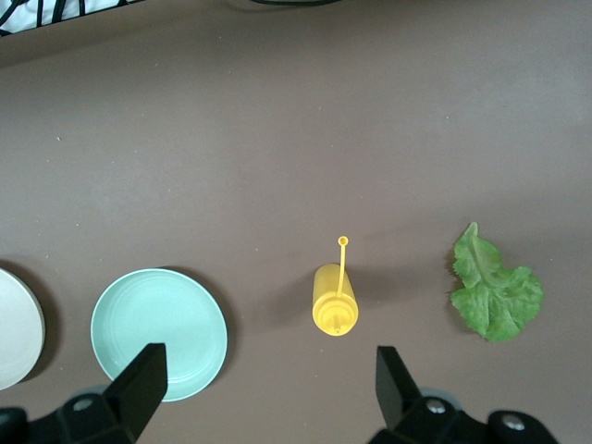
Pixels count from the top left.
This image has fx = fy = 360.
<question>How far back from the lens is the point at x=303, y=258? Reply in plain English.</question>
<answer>It's 512 mm away.</answer>
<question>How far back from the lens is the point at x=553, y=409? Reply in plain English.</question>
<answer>It's 519 mm away.</answer>
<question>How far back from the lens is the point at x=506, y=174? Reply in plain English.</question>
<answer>It's 486 mm away.</answer>
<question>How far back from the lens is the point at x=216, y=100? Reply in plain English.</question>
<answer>It's 495 mm away.</answer>
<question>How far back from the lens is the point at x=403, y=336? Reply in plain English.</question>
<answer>It's 518 mm away.</answer>
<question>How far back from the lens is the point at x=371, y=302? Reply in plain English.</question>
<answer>It's 515 mm away.</answer>
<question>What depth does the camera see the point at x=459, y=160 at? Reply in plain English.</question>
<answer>488 mm from the camera.</answer>
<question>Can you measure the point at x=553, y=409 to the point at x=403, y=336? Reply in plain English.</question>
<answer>Best guess: 246 mm.</answer>
